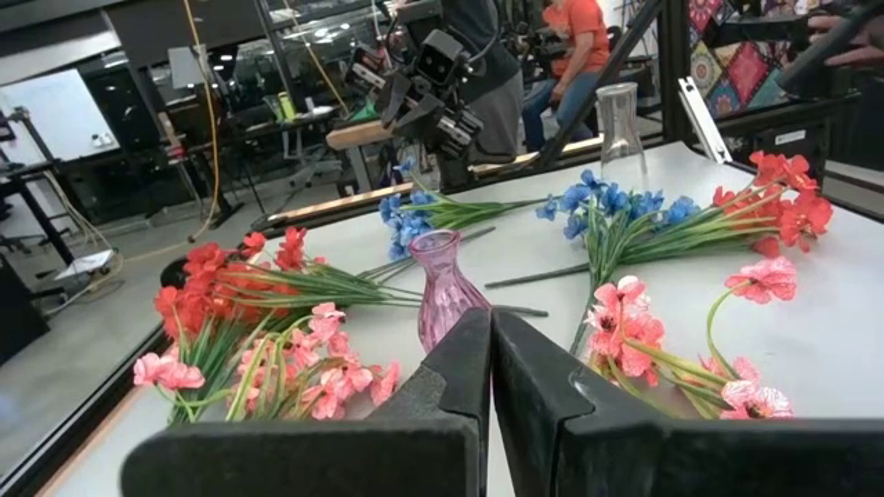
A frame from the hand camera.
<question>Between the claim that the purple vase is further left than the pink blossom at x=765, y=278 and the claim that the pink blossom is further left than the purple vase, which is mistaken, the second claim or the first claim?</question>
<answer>the second claim</answer>
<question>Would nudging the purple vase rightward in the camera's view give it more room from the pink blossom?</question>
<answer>no</answer>
